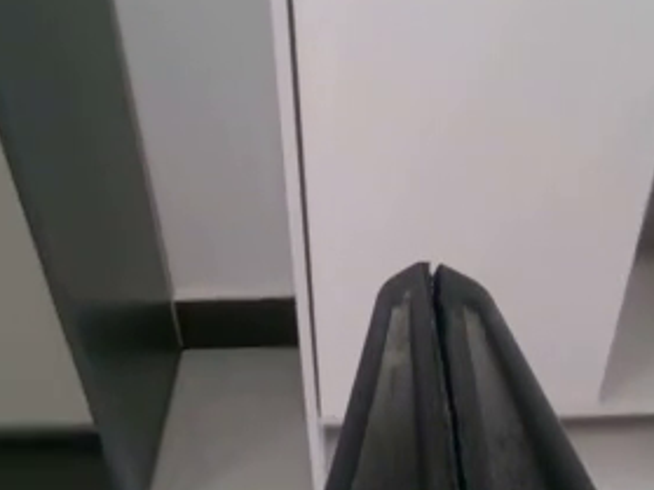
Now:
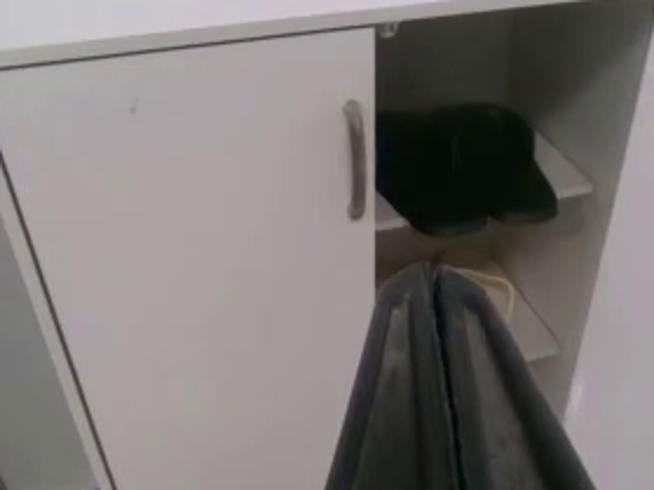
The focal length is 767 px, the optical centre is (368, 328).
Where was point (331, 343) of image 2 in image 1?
[636, 10]
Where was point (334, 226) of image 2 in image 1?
out of view
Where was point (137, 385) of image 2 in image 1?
[366, 19]
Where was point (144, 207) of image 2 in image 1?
out of view
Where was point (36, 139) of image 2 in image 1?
out of view
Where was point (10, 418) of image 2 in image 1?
[189, 180]
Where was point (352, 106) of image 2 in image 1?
out of view
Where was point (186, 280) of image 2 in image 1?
out of view
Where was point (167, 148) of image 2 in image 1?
out of view
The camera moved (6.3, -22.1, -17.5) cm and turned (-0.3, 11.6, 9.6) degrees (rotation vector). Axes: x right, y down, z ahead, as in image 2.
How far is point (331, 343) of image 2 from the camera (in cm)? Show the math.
Same point in image 1: (636, 10)
Lens distortion: small
With the camera's turn undone = (636, 10) rotated by (0.3, -11.6, -9.6) degrees = (418, -8)
Shift in y = -8 − 343 = -351 px
Pixels from centre = -8 − 328 = -336 px
Depth = (focal length × move down − pixels from centre × move ahead) / shift = (767 × (-22.1) − (-336) × (-17.5)) / (-351) = (-16950.7 − 5880) / (-351) = -22830.7 / (-351) = 65.0 cm
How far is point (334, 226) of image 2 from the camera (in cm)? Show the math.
Same point in image 1: out of view, so can't triangulate
Estimated depth ≈ 57.9 cm
